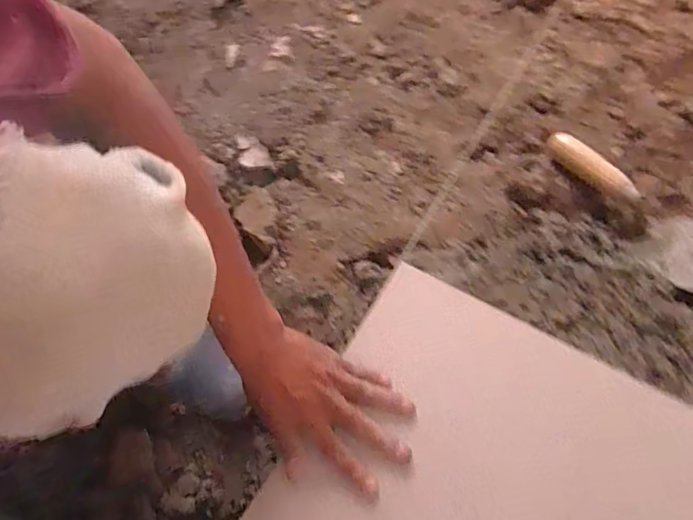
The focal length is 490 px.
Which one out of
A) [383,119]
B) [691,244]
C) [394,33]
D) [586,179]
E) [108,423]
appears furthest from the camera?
[394,33]

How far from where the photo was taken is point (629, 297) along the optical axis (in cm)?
53.2

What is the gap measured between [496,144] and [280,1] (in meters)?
0.435

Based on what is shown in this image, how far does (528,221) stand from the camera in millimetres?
601

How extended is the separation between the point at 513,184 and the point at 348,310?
11.13 inches

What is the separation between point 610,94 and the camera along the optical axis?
0.711 m

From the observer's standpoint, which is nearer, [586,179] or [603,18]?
[586,179]

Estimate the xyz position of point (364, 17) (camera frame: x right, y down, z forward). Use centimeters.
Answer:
(2.9, -39.1, 78.5)

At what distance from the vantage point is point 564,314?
516 mm

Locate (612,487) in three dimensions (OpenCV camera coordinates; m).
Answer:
(0.240, 0.205, 0.434)

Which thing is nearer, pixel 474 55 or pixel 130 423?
pixel 130 423

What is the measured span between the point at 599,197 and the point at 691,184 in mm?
130

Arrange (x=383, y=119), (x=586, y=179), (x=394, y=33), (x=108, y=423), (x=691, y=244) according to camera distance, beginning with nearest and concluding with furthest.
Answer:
(x=108, y=423) → (x=691, y=244) → (x=586, y=179) → (x=383, y=119) → (x=394, y=33)

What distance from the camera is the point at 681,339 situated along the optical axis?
0.511 meters

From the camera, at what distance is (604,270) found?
0.548 m

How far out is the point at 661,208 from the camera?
2.040 ft

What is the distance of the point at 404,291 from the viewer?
1.743 feet

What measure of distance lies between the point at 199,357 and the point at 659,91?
2.410ft

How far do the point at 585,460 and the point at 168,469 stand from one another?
16.05 inches

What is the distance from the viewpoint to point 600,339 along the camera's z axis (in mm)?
501

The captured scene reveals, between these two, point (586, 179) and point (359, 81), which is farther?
point (359, 81)

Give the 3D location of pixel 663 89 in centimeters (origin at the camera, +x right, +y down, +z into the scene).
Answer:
(46.3, -25.0, 70.7)

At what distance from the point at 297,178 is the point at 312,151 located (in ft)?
0.171
